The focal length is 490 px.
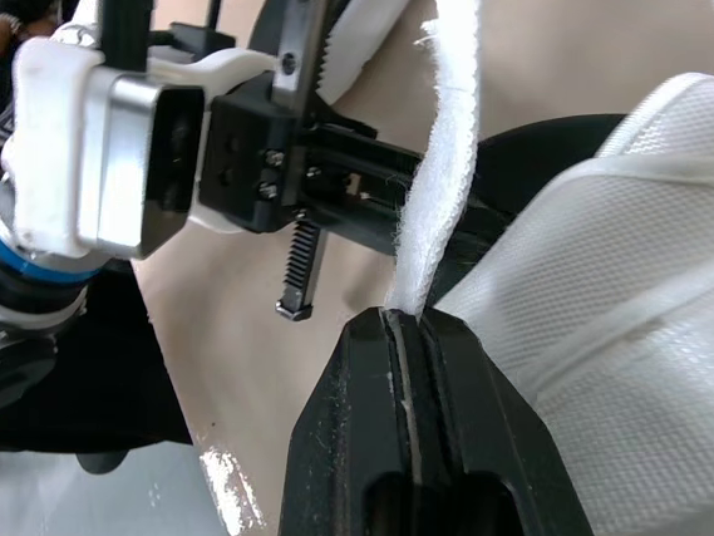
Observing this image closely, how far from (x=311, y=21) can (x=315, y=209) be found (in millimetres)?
55

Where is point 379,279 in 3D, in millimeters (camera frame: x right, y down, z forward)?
(9, 5, 206)

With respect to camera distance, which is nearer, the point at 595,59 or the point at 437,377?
the point at 437,377

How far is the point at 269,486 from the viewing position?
23.1 cm

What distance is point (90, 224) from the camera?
11.1 centimetres

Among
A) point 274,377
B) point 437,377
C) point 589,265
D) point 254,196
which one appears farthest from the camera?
point 274,377

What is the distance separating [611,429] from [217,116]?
0.13 metres

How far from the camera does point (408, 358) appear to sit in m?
0.07

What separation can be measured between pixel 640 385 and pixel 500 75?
0.14 m

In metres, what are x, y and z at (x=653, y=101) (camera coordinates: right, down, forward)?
(0.067, -0.038, 0.112)

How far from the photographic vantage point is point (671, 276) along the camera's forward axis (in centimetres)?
9.0

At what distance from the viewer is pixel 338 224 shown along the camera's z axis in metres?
0.16

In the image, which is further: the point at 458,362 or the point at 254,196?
the point at 254,196

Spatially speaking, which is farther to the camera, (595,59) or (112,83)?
(595,59)

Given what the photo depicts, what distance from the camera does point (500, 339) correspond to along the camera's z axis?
10.1 cm

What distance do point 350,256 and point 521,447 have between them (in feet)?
0.54

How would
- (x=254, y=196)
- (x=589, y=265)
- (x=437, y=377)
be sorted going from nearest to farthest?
(x=437, y=377)
(x=589, y=265)
(x=254, y=196)

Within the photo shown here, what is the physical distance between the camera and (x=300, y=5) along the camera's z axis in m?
0.14

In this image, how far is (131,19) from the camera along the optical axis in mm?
108

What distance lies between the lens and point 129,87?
10.3cm

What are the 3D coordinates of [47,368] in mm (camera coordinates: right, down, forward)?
(-183, 59, 288)
